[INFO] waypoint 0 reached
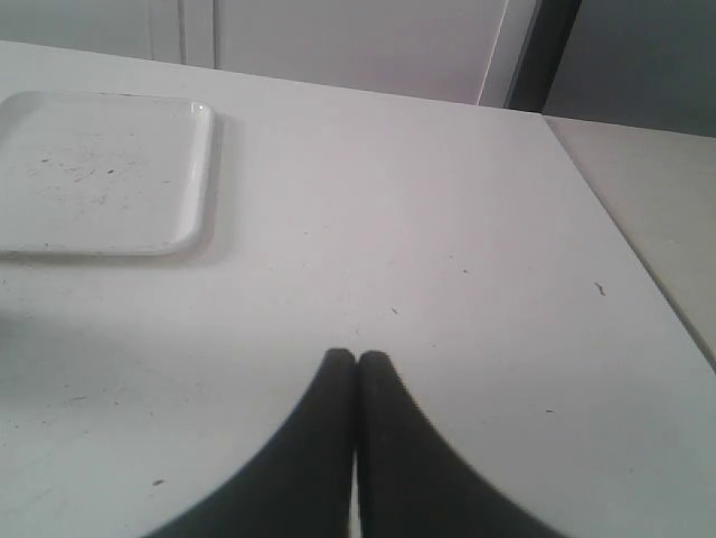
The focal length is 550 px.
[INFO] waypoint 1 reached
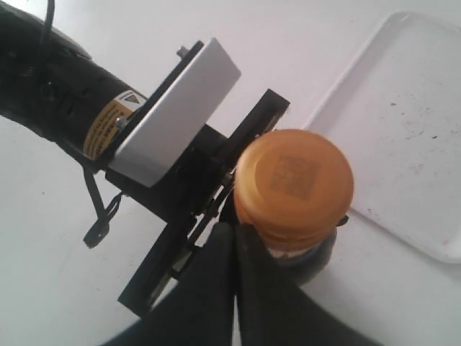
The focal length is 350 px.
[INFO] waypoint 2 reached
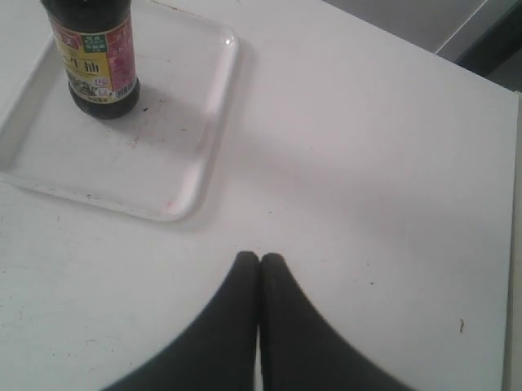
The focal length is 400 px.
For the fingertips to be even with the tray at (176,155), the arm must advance 12.3 in.
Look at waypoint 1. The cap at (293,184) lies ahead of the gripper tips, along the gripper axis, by 0.2 in.
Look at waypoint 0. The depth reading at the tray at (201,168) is 19.6 in.
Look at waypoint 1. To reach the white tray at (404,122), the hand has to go right.
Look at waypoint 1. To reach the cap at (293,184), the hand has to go right.
